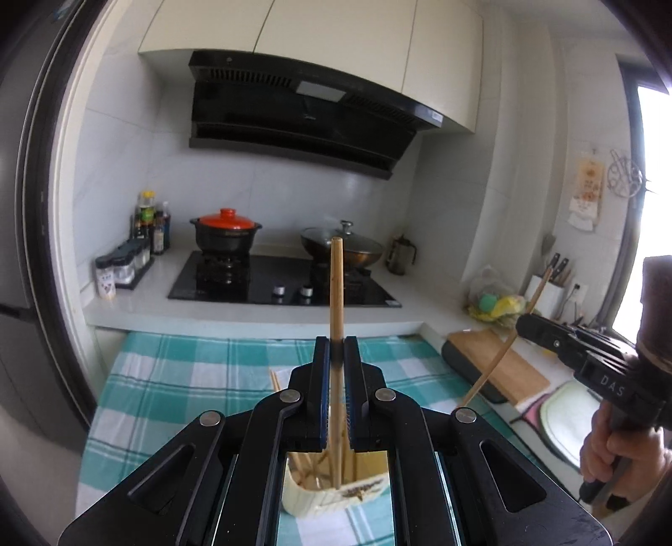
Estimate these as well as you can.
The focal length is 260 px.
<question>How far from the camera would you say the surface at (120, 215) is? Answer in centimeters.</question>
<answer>About 64.8 cm.</answer>
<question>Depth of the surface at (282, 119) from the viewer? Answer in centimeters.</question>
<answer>81.3 cm from the camera.</answer>
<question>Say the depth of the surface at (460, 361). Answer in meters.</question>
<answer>Roughly 0.632 m.</answer>
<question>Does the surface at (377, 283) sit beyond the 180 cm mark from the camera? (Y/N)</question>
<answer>N</answer>
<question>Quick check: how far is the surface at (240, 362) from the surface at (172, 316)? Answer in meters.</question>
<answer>Around 0.207 m, point to point.</answer>
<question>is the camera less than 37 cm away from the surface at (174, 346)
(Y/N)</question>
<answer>N</answer>
